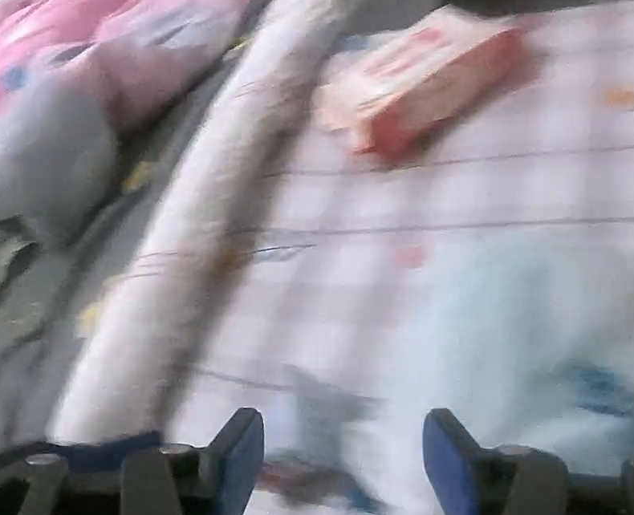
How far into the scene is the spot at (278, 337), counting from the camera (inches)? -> approximately 18.5 inches
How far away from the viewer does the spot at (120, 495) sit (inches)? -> approximately 3.1 inches
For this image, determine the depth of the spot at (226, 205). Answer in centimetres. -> approximately 54.6 centimetres
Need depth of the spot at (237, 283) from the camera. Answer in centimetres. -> approximately 53.1 centimetres
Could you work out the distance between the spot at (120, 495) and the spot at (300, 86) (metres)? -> approximately 0.637 metres
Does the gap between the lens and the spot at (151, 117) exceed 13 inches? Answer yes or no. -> yes
